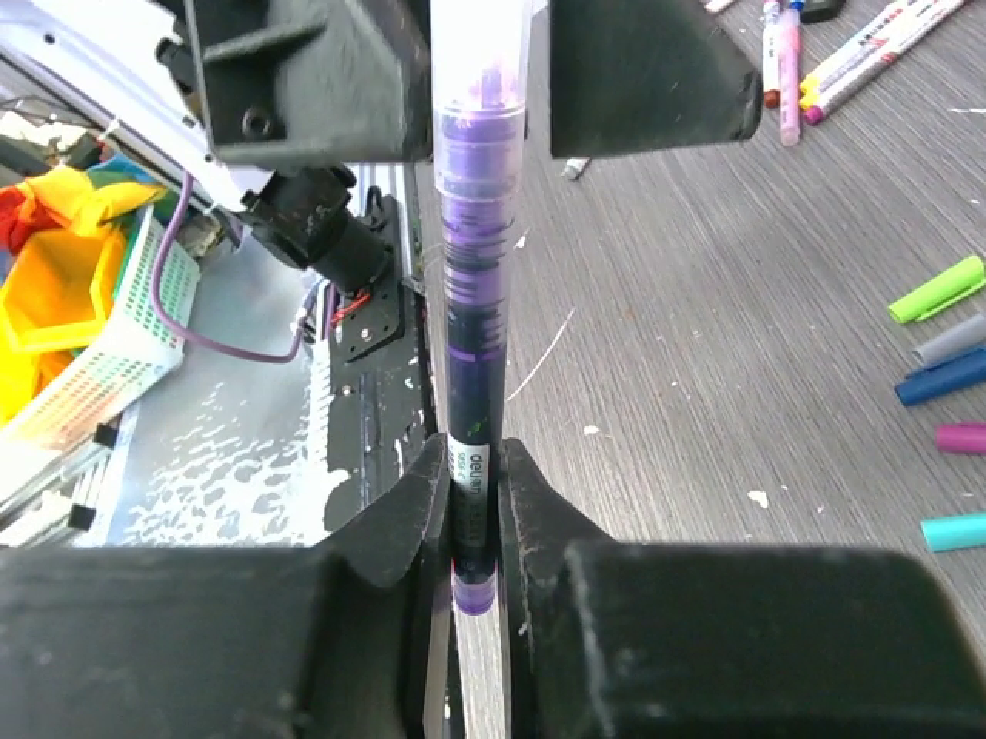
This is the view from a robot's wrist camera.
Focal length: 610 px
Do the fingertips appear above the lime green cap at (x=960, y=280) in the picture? No.
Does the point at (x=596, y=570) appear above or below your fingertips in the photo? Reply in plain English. In the photo, the point at (x=596, y=570) is below the fingertips.
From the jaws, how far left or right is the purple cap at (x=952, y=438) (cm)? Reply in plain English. Measured left/right from the fingertips, the purple cap at (x=952, y=438) sits 20.1 cm to the right.
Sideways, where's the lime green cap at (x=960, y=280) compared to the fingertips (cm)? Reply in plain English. The left-right offset of the lime green cap at (x=960, y=280) with respect to the end effector is 22.4 cm to the right.
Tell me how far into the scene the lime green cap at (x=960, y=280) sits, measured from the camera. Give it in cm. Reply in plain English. The camera sees the lime green cap at (x=960, y=280) at a depth of 27.9 cm.
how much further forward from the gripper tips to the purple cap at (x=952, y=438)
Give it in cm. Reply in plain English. The fingertips would come level with the purple cap at (x=952, y=438) after a forward move of 6.1 cm.
